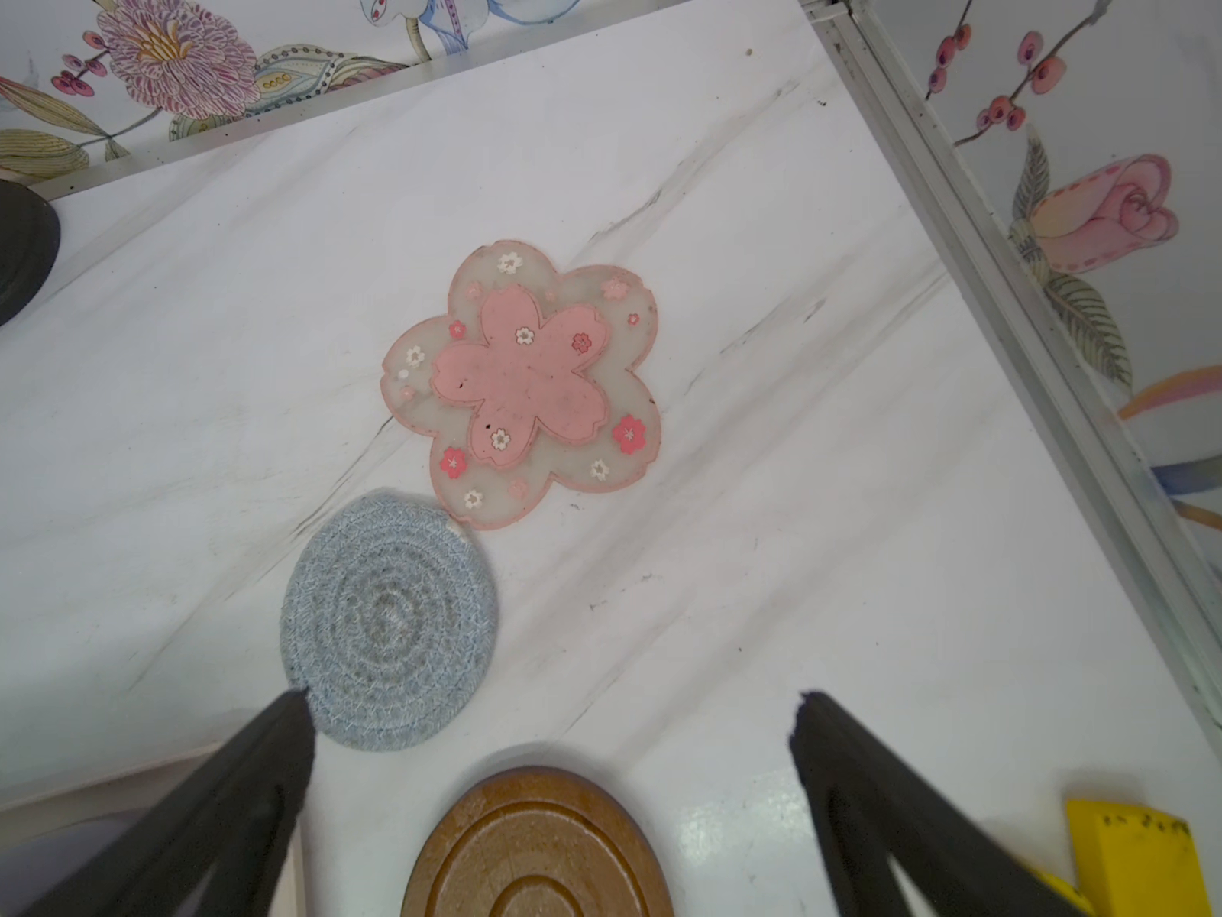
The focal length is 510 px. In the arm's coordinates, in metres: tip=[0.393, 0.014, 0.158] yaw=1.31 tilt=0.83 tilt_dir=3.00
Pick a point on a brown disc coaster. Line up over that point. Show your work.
Brown disc coaster: at (535, 848)
Going straight down, the gripper lands at: (586, 672)
Error right in the picture: about -0.021 m
Error up in the picture: about -0.060 m
Picture right, in the arm's axes = (cos(yaw), sin(yaw)) = (cos(1.31), sin(1.31)) = (0.258, 0.966)
Picture up, in the arm's axes = (-sin(yaw), cos(yaw)) = (-0.966, 0.258)
Move = error right * picture right + error up * picture up = -0.021 * (0.258, 0.966) + (-0.060) * (-0.966, 0.258) = (0.053, -0.036) m
New position = tip + move = (0.393, 0.014) + (0.053, -0.036) = (0.446, -0.022) m
Length of the move = sqrt(0.053^2 + (-0.036)^2) = 0.064 m
Lined up already (within 0.02 m)? 0.064 >= 0.02, so no
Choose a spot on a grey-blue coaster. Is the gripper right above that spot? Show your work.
Grey-blue coaster: at (386, 620)
Going straight down, the gripper lands at: (586, 672)
Error right in the picture: about -0.094 m
Error up in the picture: about 0.022 m
Picture right, in the arm's axes = (cos(yaw), sin(yaw)) = (cos(1.31), sin(1.31)) = (0.258, 0.966)
Picture up, in the arm's axes = (-sin(yaw), cos(yaw)) = (-0.966, 0.258)
Move = error right * picture right + error up * picture up = -0.094 * (0.258, 0.966) + 0.022 * (-0.966, 0.258) = (-0.046, -0.085) m
New position = tip + move = (0.393, 0.014) + (-0.046, -0.085) = (0.347, -0.071) m
Length of the move = sqrt((-0.046)^2 + (-0.085)^2) = 0.097 m
Lined up (within 0.02 m)? 0.097 >= 0.02, so no
